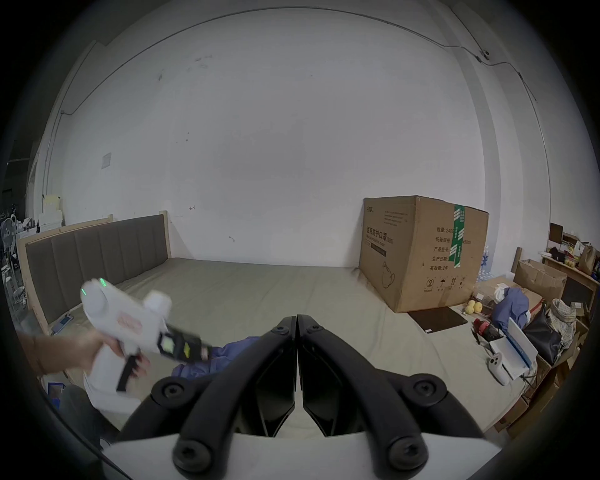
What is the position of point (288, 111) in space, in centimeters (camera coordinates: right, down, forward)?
(-8.1, -88.9, 101.6)

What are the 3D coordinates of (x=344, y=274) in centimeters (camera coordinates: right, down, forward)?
(28.3, 21.5, 109.1)

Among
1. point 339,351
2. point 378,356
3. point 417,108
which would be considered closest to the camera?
point 339,351

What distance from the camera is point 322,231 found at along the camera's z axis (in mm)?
1192

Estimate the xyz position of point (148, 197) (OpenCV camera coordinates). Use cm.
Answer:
(-131.0, -37.1, 114.3)

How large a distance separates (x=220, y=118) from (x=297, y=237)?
105.8 cm

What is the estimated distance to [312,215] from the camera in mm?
1172

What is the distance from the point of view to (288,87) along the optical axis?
0.97 m

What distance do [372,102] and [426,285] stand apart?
1.24 metres

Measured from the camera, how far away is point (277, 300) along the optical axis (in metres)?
0.76

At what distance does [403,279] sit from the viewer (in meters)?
0.64

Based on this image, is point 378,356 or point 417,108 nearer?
point 378,356

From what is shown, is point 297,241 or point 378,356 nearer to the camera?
point 378,356

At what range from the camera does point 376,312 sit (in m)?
0.67

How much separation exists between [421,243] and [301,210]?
30.26 inches

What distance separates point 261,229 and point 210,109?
1.04 meters

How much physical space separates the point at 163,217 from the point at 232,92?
1098mm

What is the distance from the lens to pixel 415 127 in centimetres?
98.4

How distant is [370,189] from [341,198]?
0.705 ft

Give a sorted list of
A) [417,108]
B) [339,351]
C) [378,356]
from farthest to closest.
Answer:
[417,108] > [378,356] > [339,351]

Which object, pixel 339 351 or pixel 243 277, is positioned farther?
pixel 243 277

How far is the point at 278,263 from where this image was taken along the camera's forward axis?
1.24m

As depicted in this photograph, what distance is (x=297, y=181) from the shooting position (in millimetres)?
1125
